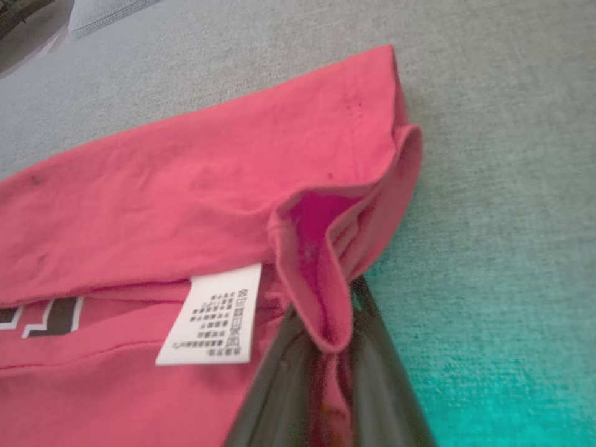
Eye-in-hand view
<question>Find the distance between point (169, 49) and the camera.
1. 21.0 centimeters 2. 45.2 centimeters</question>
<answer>1. 21.0 centimeters</answer>
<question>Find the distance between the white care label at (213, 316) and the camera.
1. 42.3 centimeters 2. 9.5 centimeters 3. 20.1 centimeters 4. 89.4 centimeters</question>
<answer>2. 9.5 centimeters</answer>
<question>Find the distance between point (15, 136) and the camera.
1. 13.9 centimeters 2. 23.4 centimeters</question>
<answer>2. 23.4 centimeters</answer>
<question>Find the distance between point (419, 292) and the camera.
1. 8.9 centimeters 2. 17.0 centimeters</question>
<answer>1. 8.9 centimeters</answer>
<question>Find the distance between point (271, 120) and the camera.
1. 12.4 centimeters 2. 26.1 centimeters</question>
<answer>1. 12.4 centimeters</answer>
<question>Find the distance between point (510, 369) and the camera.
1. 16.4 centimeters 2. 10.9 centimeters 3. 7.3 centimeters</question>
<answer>3. 7.3 centimeters</answer>
